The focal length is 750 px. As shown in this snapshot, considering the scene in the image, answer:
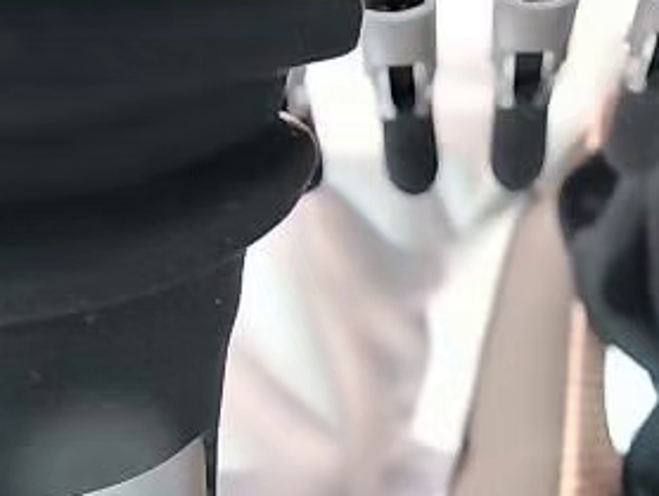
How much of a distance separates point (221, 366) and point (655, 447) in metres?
0.321

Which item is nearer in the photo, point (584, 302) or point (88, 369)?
point (88, 369)

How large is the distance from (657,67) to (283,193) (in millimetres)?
104

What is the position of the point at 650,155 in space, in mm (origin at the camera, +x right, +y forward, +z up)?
(70, 163, 20)

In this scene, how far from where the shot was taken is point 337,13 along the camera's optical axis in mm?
70

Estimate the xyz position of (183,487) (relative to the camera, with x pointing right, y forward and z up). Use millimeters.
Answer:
(-15, 76, -24)

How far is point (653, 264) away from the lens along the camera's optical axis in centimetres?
35.3

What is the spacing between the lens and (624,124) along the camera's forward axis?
0.518 ft

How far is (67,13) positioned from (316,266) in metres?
0.397

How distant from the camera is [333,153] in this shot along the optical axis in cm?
48.5

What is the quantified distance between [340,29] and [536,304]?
0.393m

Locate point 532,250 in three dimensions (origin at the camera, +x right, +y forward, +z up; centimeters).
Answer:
(13.0, 47.6, -0.1)

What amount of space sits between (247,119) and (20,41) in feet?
0.065

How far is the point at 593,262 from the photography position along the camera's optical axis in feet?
1.235

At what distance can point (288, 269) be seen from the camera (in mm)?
434

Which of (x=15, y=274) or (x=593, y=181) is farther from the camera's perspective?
(x=593, y=181)

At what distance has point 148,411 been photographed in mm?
69

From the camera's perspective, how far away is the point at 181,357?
2.73 inches

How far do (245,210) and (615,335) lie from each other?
0.338 m

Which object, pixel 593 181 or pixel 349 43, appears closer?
pixel 349 43

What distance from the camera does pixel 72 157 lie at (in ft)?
0.184
